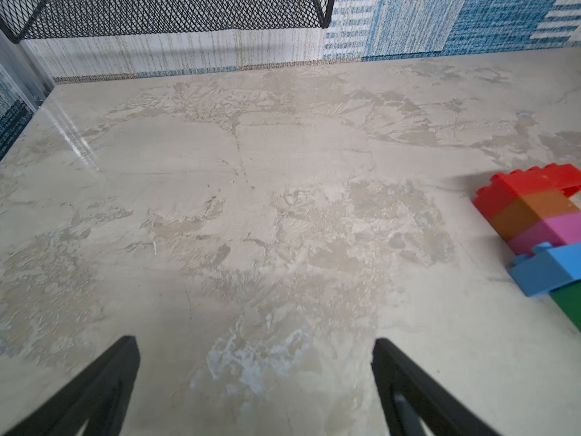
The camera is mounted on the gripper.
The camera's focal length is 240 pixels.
In terms of distance from the camera, does the spot at pixel (72, 418) exceed the spot at pixel (33, 238)? nope
What depth would a depth sensor at the camera report for the spot at pixel (483, 254)? The depth is 205 mm.
Measure the straight-line distance from the spot at pixel (431, 291) to the spot at pixel (33, 238). Around 308 mm.
How far from the camera would you say the spot at pixel (497, 242) is? Maybe 212 mm.
Tell me which of the spot at pixel (391, 25) and the spot at pixel (18, 258) sits nearer to the lens. the spot at pixel (18, 258)
What's the depth of the spot at pixel (431, 291) in this frame? The camera is 184 mm from the spot at pixel (431, 291).
